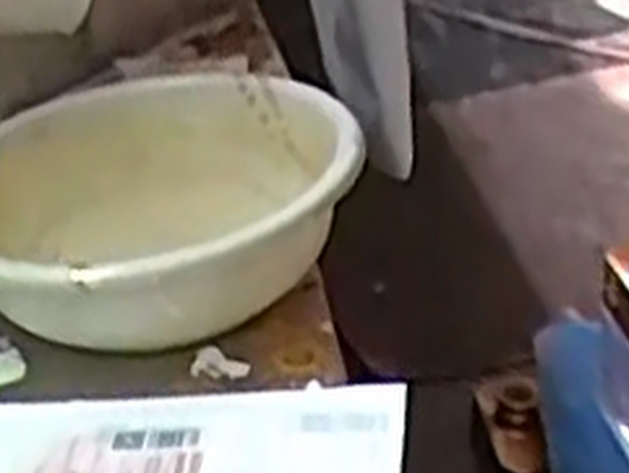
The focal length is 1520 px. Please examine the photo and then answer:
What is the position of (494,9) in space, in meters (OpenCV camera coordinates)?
(0.289, -0.364, 2.435)

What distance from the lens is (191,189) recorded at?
0.749 metres

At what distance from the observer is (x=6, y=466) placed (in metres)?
0.590

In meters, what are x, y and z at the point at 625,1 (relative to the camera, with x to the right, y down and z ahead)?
(0.495, -0.374, 2.408)

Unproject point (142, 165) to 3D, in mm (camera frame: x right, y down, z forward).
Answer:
(-85, -35, 765)

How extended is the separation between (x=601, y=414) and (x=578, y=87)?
1.185 m

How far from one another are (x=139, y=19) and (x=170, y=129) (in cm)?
16.6

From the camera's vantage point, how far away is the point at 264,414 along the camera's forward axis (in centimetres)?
61.8

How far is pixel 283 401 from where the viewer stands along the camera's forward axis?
2.045 ft

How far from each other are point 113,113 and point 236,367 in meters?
0.173

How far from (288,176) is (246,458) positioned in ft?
0.563

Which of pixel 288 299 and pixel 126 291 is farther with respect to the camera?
pixel 288 299

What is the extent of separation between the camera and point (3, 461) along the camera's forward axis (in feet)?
1.946

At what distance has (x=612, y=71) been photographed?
228.1cm

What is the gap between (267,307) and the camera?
0.671 meters

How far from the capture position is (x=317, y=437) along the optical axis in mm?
595

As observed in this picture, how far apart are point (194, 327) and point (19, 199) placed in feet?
0.427

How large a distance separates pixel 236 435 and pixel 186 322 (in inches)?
2.39

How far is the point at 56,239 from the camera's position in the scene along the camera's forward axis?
0.713m
